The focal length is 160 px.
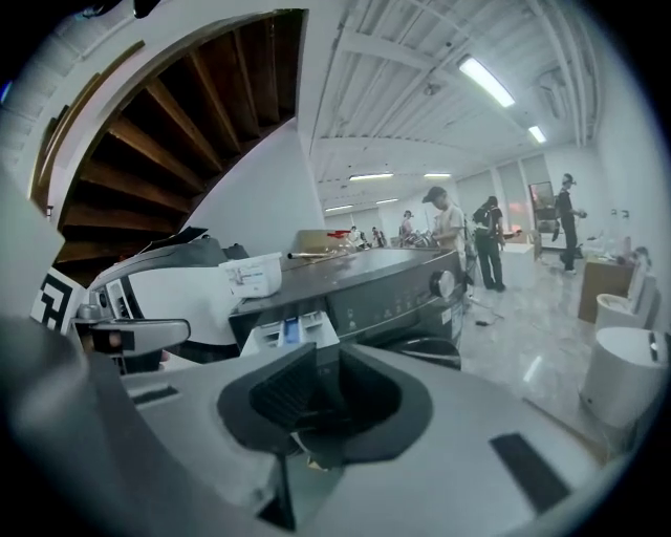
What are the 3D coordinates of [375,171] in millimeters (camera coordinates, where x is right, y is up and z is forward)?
(1194, 2394, 3470)

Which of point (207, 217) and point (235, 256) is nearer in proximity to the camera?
point (235, 256)

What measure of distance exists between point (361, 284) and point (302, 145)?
2.02 m

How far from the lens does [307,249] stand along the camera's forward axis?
5.038 ft

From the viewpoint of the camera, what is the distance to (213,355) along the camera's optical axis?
0.41m

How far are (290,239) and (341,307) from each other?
148.8 centimetres

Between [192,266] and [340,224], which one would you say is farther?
[340,224]

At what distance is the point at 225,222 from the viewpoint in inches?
55.76

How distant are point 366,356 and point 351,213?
4.98m

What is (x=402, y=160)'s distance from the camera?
10.202 ft

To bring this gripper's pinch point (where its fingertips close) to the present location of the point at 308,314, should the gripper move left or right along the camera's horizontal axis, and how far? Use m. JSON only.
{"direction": "left", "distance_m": 0.031}

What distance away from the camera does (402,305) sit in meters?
0.31

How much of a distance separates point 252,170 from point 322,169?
81.41 inches

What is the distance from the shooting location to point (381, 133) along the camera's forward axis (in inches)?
81.78

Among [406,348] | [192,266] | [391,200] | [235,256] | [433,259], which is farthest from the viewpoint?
[391,200]

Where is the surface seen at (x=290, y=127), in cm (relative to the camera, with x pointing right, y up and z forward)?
(-42.0, 163.0, 145.3)

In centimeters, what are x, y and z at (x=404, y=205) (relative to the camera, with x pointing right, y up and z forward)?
(246.7, 204.3, 461.6)

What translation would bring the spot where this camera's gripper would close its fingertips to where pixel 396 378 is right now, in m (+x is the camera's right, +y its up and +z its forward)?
(0.039, 0.002, -0.044)

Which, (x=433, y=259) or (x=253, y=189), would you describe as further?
(x=253, y=189)

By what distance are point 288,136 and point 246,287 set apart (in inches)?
75.68

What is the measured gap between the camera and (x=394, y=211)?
4.56 metres

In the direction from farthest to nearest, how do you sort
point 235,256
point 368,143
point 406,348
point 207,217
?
point 368,143
point 207,217
point 235,256
point 406,348

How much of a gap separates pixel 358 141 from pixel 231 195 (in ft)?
7.22

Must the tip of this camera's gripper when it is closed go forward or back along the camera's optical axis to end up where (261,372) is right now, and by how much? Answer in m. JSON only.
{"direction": "back", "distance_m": 0.041}

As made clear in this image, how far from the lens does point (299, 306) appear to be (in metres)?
0.31

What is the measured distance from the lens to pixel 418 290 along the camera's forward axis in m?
0.32

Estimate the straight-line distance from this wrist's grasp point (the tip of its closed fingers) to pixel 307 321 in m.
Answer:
0.21
